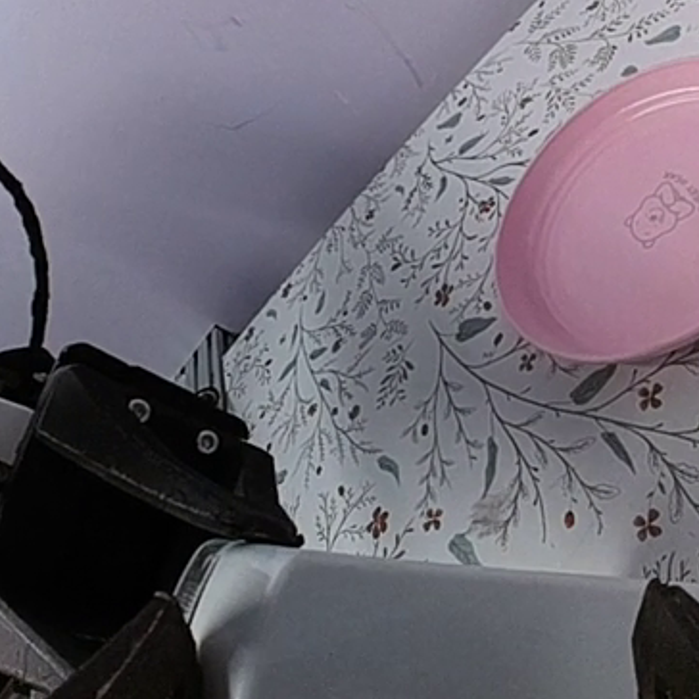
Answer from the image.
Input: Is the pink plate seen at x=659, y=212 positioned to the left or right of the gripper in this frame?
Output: right
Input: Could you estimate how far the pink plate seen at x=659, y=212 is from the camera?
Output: 34.0 centimetres
